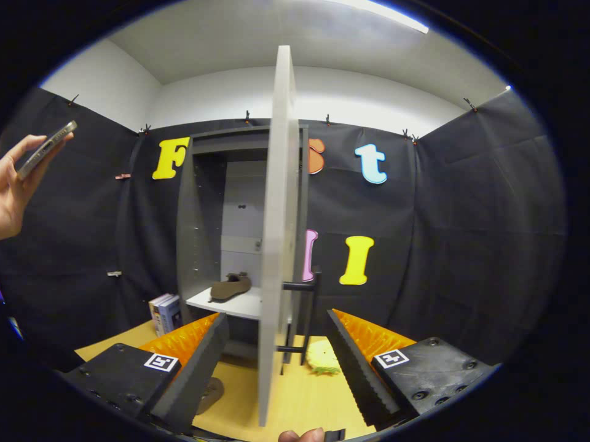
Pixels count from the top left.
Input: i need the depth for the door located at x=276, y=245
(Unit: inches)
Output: 6.7 inches
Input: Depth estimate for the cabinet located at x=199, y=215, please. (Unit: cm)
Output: 63.7 centimeters
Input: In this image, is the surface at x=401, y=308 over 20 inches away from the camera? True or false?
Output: True
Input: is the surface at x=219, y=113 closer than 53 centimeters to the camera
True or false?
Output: False
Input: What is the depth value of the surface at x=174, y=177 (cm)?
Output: 98.4 centimeters
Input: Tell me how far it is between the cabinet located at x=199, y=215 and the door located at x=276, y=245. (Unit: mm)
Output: 562 millimeters
